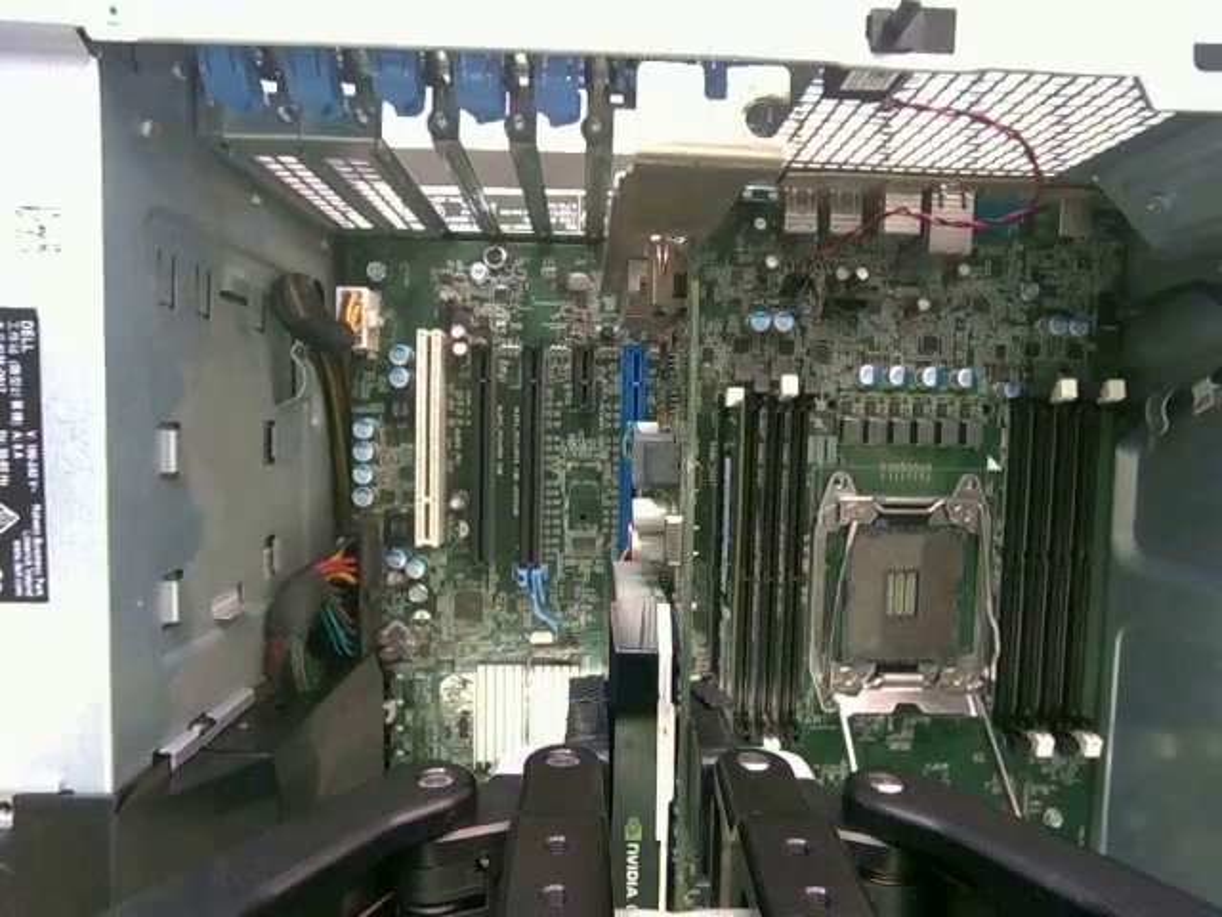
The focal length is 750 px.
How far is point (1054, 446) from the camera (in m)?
0.314
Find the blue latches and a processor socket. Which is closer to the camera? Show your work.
Blue latches: pixel (480, 86), depth: about 18.4 cm
Processor socket: pixel (902, 595), depth: about 31.7 cm
Depths: 18.4 < 31.7
Closer to the camera: blue latches
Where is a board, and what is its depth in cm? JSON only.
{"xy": [575, 308], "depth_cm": 30.8}
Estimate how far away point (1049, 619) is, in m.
0.317
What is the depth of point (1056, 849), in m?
0.084
